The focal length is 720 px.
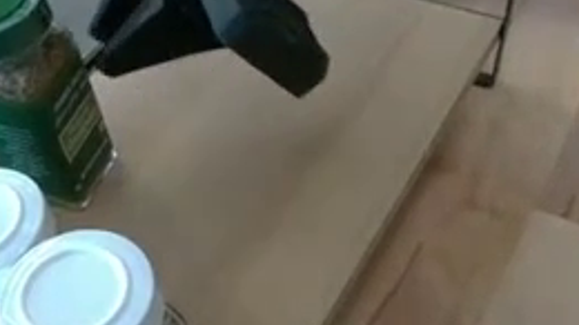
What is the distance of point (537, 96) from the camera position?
1.490ft

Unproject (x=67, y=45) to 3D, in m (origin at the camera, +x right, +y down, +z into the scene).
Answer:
(-0.096, -0.050, 0.312)

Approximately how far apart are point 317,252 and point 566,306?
0.128 m

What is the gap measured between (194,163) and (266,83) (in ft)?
0.225

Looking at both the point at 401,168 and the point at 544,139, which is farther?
the point at 544,139

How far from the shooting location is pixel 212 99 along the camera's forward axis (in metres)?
0.403

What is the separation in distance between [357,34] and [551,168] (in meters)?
0.134

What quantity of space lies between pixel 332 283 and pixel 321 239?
0.025m

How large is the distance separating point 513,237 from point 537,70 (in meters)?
0.136

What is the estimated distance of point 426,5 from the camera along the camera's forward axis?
0.448m

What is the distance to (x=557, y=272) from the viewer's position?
1.203 feet

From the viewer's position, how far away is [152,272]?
197mm

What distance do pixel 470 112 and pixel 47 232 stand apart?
0.301m

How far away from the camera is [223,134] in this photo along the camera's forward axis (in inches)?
15.15

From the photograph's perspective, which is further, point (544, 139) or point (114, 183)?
point (544, 139)

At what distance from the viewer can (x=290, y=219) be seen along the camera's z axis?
0.344 meters

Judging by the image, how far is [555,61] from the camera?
1.560 ft

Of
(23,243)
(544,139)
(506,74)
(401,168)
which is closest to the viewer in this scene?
(23,243)

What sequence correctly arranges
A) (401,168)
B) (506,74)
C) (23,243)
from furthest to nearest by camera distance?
(506,74)
(401,168)
(23,243)

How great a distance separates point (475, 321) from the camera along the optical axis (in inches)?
13.78

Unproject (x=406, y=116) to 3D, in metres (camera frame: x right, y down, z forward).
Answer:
(0.060, -0.023, 0.386)

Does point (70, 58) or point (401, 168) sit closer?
point (70, 58)

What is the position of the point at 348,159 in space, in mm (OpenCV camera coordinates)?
(29, -1, 367)
